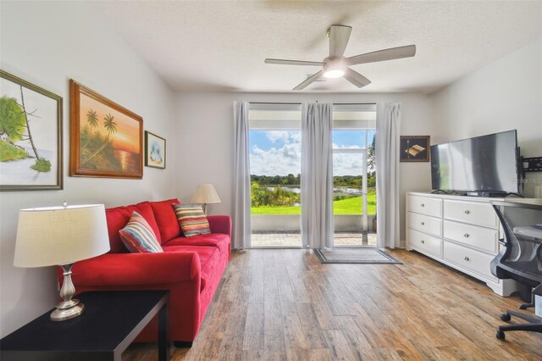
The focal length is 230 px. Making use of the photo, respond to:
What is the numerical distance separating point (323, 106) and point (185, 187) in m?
2.80

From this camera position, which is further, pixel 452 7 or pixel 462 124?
pixel 462 124

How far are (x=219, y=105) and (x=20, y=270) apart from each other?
329 centimetres

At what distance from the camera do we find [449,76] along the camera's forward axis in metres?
3.40

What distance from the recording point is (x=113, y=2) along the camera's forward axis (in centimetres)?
198

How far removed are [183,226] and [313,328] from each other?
1.88 meters

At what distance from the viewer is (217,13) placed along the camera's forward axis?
82.7 inches

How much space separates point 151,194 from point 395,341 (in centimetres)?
312

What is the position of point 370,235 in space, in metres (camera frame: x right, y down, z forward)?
(1.87, 1.03, 4.27)

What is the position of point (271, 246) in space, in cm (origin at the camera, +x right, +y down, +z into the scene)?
(1, 117, 402)

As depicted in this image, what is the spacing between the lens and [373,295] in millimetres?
2381

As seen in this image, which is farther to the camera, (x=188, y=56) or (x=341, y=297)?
(x=188, y=56)

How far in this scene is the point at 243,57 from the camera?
283 centimetres

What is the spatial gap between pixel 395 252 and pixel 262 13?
12.8 feet

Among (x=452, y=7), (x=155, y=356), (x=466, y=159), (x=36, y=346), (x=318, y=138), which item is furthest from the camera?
(x=318, y=138)

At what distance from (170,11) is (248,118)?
2073 millimetres

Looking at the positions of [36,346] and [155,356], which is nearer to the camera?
[36,346]

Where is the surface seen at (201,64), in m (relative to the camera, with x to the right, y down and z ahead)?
(-0.92, -1.54, 3.02)

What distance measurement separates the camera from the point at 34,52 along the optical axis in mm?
1458

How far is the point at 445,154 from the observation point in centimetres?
338

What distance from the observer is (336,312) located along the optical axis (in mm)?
2064

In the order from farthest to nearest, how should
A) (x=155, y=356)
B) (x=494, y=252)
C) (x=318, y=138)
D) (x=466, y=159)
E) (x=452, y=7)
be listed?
1. (x=318, y=138)
2. (x=466, y=159)
3. (x=494, y=252)
4. (x=452, y=7)
5. (x=155, y=356)

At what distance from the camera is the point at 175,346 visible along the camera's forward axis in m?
1.64
